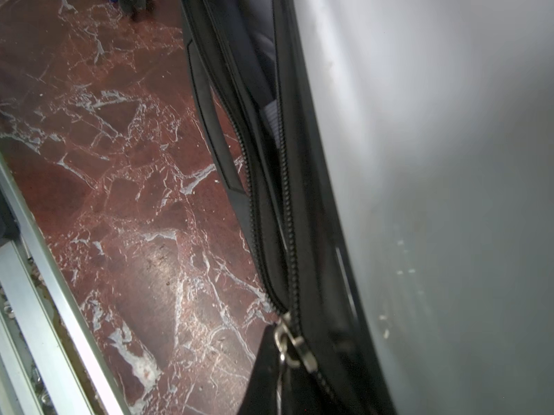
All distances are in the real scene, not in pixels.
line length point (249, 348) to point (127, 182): 184 mm
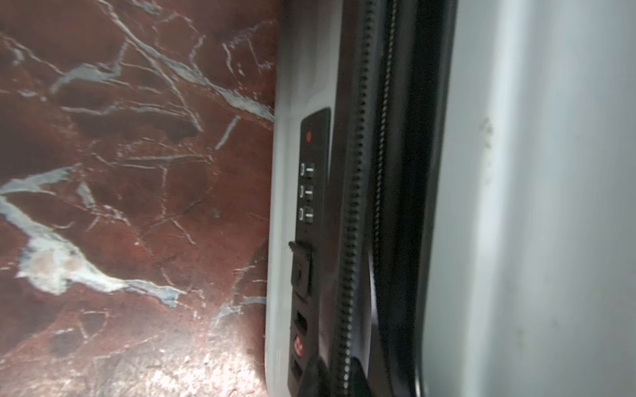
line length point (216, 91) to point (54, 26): 70 mm
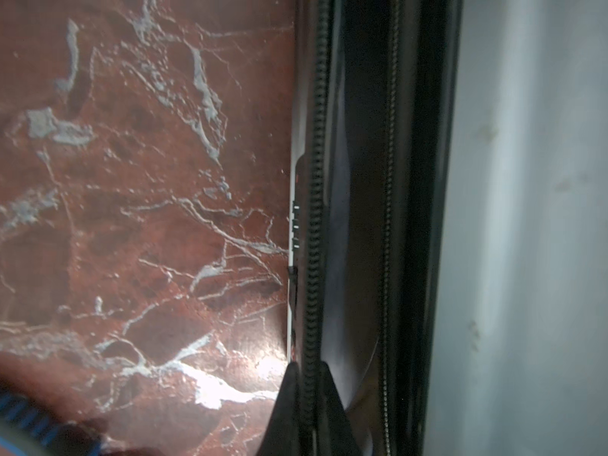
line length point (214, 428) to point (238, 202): 153 mm
